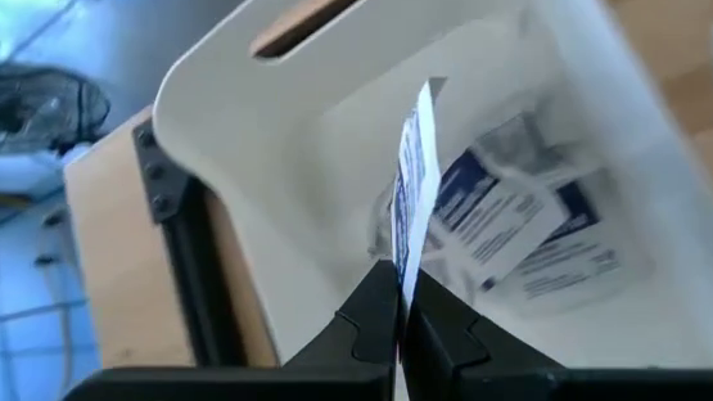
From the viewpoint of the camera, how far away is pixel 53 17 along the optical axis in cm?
187.0

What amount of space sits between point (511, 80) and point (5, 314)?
97.47 inches

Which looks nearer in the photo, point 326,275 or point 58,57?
point 326,275

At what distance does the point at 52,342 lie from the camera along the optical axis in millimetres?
1718

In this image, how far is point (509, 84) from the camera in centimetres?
17.2

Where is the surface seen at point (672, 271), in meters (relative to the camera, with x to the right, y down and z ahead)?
(0.114, 0.026, 0.146)

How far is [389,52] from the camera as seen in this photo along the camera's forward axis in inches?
7.51

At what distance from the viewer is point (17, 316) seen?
1.844m

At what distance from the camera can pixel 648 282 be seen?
0.149m

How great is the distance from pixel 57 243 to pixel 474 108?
6.681 feet

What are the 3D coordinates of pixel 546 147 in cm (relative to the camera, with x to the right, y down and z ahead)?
(7.6, -2.1, 16.5)

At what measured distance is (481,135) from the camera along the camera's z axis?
0.176 metres

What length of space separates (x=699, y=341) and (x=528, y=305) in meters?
0.057

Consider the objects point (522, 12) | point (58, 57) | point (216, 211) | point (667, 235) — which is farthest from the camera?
point (58, 57)

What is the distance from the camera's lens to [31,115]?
141.5 cm

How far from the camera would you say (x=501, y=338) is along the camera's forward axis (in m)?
0.064

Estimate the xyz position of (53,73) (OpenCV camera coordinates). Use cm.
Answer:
(-109.6, -45.7, 151.9)

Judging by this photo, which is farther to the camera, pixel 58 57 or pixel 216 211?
pixel 58 57

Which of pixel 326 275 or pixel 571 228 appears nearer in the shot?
pixel 571 228

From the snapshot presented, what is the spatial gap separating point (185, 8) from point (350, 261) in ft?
5.210

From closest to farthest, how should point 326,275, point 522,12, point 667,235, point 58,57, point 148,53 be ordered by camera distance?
point 667,235 < point 522,12 < point 326,275 < point 148,53 < point 58,57

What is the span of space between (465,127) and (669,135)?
0.242ft

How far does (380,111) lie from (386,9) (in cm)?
4.3
